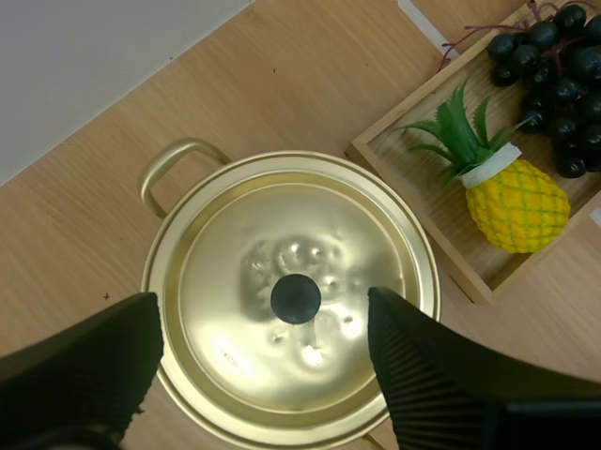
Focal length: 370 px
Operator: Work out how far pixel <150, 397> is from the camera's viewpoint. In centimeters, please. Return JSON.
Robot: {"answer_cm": 26.2}
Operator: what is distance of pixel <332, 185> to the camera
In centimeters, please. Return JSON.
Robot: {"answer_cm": 21.9}
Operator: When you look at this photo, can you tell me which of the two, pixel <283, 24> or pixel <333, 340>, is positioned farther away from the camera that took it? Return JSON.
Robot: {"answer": "pixel <283, 24>"}
